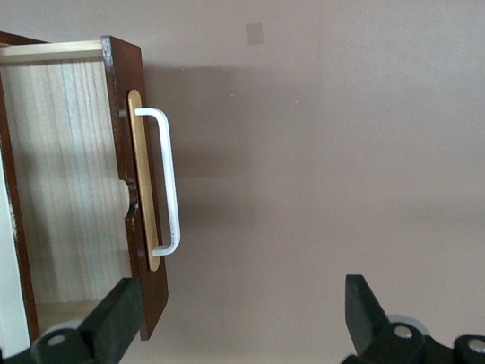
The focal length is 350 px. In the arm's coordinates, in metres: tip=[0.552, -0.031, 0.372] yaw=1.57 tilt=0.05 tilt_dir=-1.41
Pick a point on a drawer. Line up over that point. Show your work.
Drawer: at (62, 193)
Going straight down, the gripper lands at: (268, 145)
Offset right in the image ~ -0.250 m
Offset up in the image ~ -0.041 m
Image right, in the arm's axes = (cos(yaw), sin(yaw)) = (cos(1.57), sin(1.57)) = (0.001, 1.000)
Image up, in the arm's axes = (-sin(yaw), cos(yaw)) = (-1.000, 0.001)
Move = offset right * image right + offset up * image up = -0.250 * (0.001, 1.000) + (-0.041) * (-1.000, 0.001) = (0.041, -0.250) m
New position = tip + move = (0.552, -0.031) + (0.041, -0.250) = (0.593, -0.281) m
Distance to move = sqrt(0.041**2 + (-0.250)**2) = 0.253 m
Lined up to begin with (within 0.02 m)? 0.253 >= 0.02, so no
